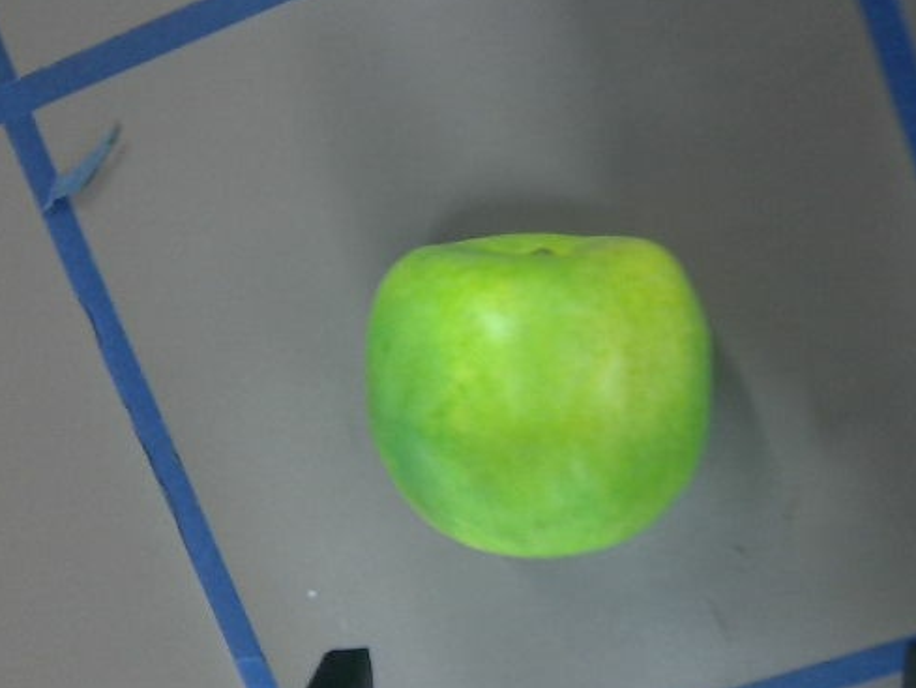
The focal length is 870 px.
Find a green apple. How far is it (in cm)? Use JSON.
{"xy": [536, 362], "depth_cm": 17.4}
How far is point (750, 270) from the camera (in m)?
0.238
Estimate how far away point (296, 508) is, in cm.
25.8
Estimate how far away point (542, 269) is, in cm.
18.2
